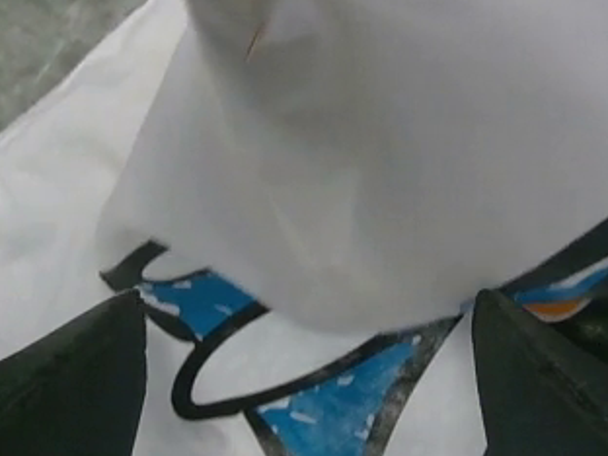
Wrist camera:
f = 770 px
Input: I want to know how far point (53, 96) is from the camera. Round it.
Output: 10 inches or so.
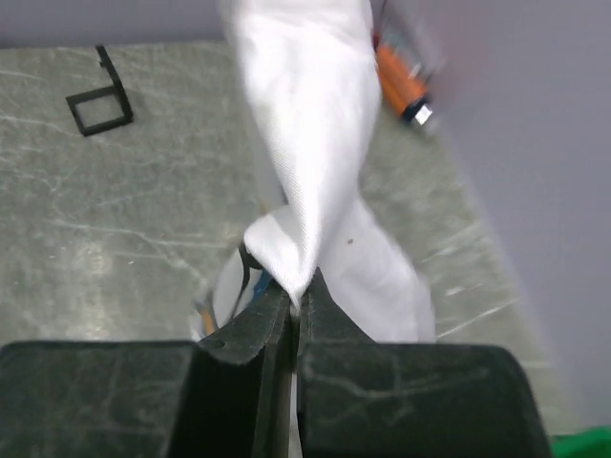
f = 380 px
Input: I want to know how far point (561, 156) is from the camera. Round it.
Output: 17 inches or so.
